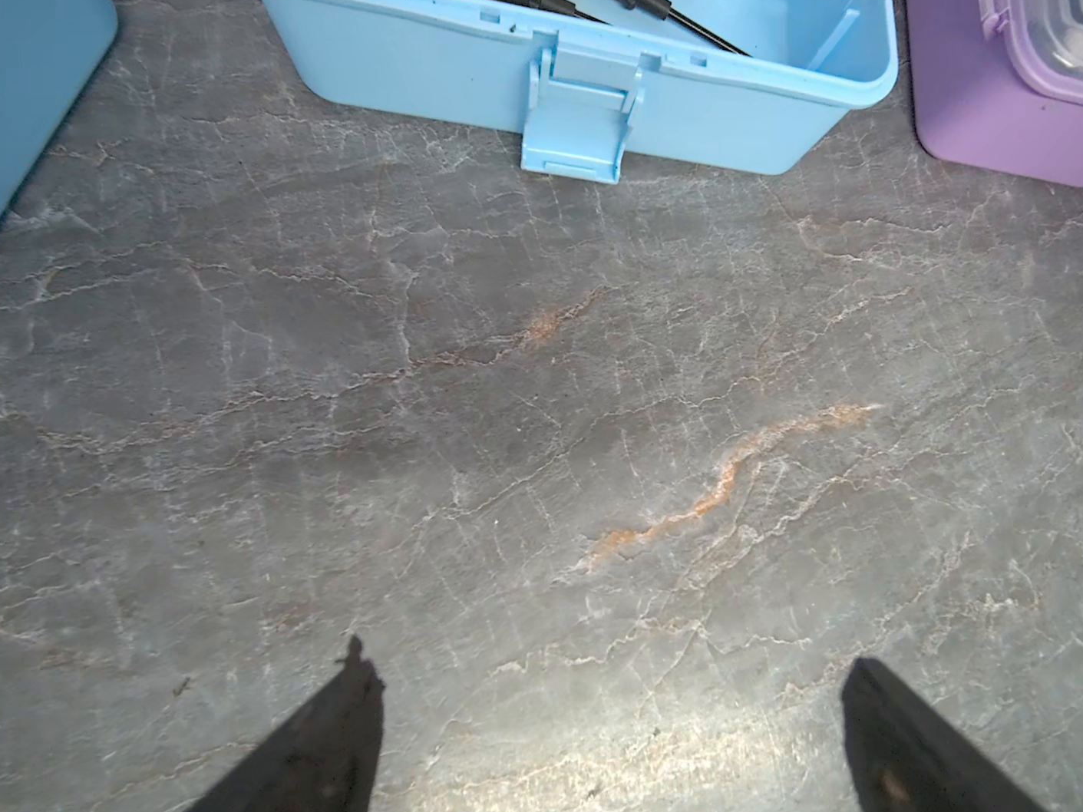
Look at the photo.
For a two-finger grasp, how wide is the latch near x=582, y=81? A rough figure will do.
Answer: 0.05 m
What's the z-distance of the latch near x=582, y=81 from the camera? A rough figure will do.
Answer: 0.22 m
